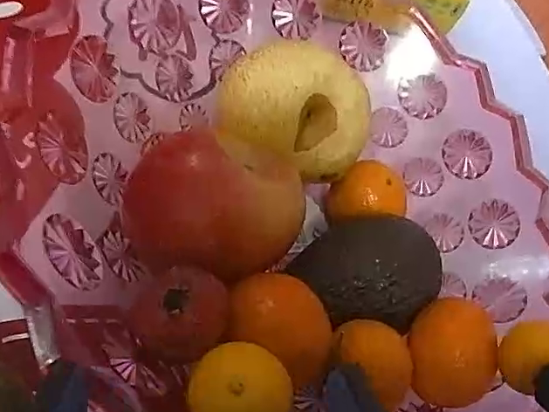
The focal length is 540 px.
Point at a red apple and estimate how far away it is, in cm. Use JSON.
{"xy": [212, 208], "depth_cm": 18.7}
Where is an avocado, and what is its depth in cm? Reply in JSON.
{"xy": [369, 273], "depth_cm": 20.4}
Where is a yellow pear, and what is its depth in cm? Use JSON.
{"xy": [295, 107], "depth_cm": 22.0}
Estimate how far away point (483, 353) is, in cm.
18.5
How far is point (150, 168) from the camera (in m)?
0.20
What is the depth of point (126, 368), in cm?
16.0
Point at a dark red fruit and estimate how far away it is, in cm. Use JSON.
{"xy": [181, 317], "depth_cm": 17.0}
